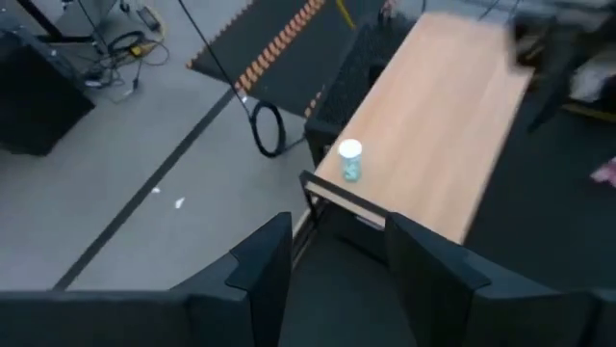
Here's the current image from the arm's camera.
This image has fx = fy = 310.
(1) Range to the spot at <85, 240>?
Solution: 156.7 cm
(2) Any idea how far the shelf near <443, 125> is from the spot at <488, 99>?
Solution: 8.1 cm
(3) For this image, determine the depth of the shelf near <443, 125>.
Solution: 42.9 cm
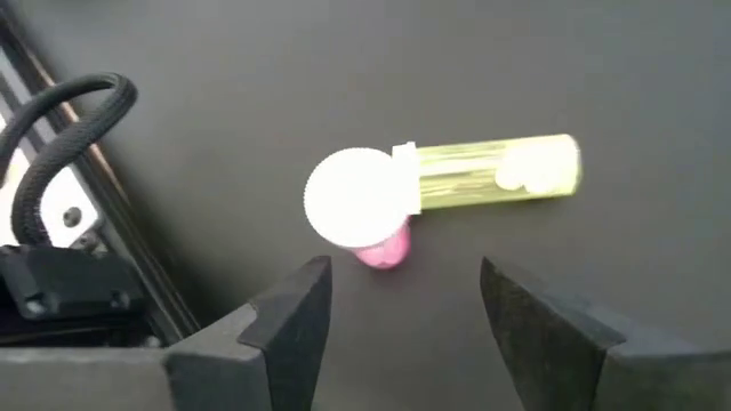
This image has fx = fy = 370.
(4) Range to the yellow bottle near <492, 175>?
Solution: 13.5 cm
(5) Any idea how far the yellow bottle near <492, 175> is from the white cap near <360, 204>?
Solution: 6.6 cm
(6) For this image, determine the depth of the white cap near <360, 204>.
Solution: 9.0 cm
